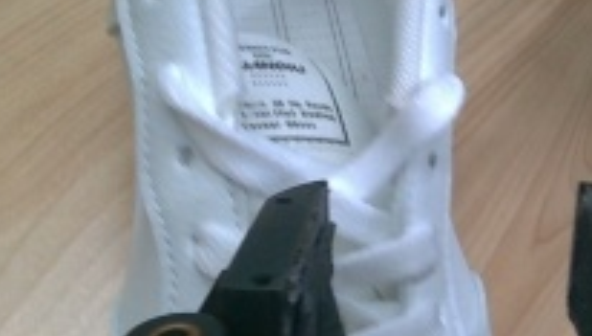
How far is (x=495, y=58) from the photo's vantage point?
10.33 inches

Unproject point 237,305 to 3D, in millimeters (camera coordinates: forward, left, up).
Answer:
(73, 7, -16)

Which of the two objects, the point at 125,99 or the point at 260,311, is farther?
the point at 125,99

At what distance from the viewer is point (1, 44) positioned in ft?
0.74

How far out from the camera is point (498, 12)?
0.905ft

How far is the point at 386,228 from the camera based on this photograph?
0.420 ft

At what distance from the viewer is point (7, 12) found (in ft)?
0.76

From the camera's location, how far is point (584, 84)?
0.868 ft

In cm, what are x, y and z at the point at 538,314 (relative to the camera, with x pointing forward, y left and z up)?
(20.8, -8.6, -5.2)

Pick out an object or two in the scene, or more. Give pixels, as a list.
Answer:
- laces (357, 188)

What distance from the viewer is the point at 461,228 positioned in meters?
0.22

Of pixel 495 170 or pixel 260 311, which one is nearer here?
pixel 260 311

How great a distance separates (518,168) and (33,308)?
174 millimetres

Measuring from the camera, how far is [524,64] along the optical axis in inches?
10.39

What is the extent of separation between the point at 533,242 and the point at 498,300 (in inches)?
1.14

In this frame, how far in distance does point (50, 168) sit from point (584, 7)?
241 millimetres

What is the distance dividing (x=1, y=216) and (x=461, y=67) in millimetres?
175

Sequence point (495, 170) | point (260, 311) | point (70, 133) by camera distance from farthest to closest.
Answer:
point (495, 170) → point (70, 133) → point (260, 311)
